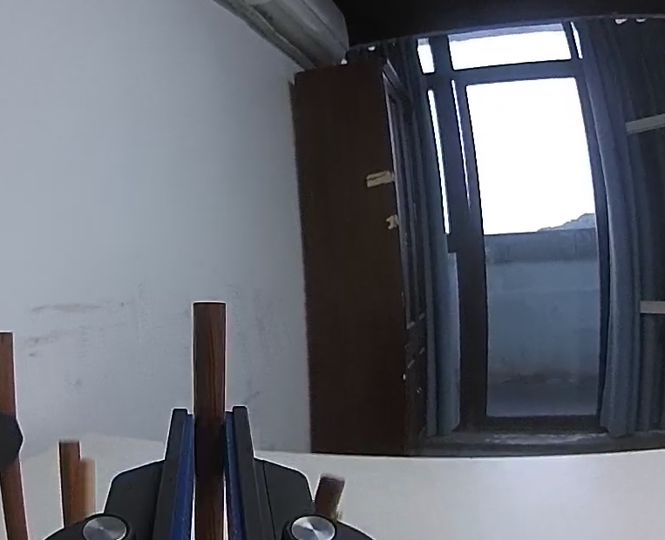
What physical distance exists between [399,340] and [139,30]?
1.545 m

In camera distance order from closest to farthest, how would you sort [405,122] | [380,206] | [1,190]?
[1,190], [380,206], [405,122]

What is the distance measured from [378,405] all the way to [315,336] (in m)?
0.410

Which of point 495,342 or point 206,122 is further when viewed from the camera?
point 495,342

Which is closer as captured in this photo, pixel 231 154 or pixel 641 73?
pixel 231 154

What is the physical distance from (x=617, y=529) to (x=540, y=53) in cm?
314.5

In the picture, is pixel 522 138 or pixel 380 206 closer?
pixel 380 206

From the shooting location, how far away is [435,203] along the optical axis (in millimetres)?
3100

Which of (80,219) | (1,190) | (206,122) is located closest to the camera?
(1,190)

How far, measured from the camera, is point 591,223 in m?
2.969

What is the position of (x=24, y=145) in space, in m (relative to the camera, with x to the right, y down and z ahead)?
(-0.611, -0.268, 0.939)

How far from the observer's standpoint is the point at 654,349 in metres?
2.618

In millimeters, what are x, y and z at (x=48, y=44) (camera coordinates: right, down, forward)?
(-605, -522, 999)

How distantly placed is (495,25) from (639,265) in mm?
1619

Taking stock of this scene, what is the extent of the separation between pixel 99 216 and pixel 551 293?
8.838 feet

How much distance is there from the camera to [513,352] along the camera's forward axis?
3.151 m

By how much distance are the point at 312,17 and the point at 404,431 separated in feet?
6.091

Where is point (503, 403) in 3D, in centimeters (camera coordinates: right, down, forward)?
(109.5, 80.3, 316.9)

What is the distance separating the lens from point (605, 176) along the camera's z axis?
9.105 ft

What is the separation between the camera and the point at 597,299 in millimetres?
2967

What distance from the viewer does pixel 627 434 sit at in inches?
104.91

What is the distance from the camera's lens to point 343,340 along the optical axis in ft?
7.527

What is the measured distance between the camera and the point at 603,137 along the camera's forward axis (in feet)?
9.067
